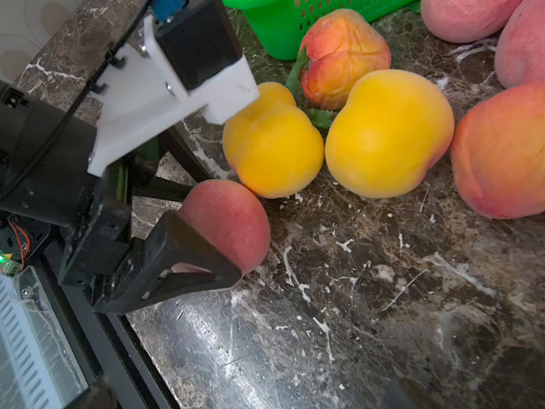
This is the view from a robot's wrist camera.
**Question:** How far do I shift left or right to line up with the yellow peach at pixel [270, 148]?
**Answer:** 0.012 metres right

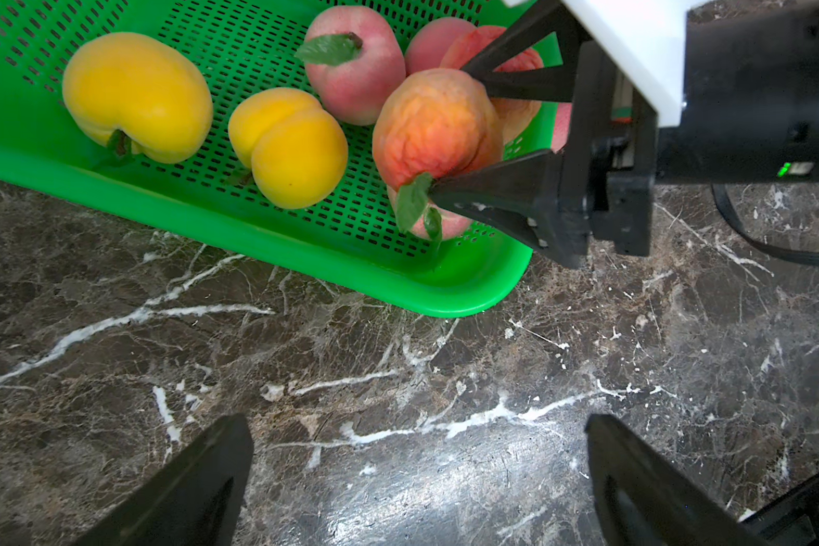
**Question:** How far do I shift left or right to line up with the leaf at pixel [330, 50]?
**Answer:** 0.061 metres left

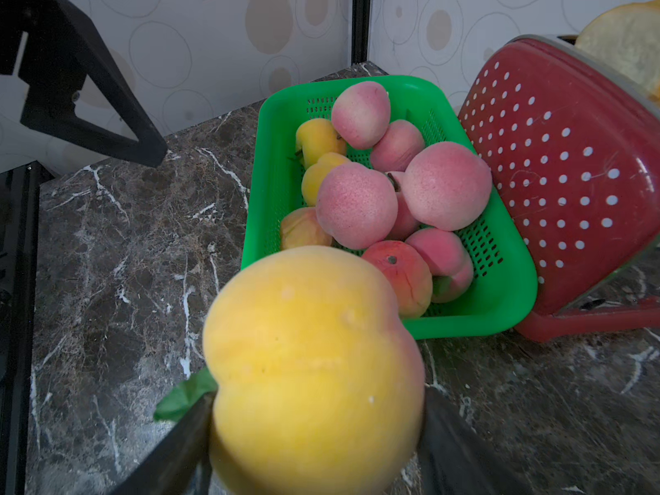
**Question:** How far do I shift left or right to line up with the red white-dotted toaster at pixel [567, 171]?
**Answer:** 0.197 metres right

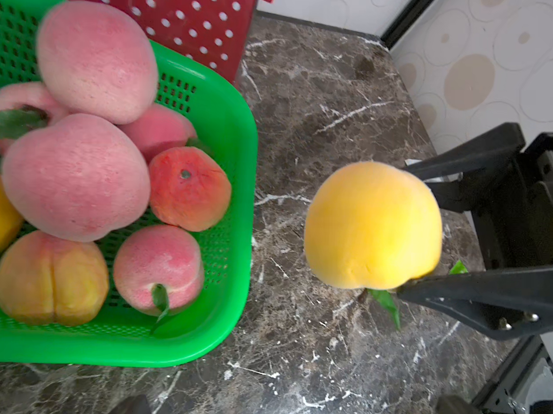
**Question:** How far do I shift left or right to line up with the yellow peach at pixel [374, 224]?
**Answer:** 0.041 metres right

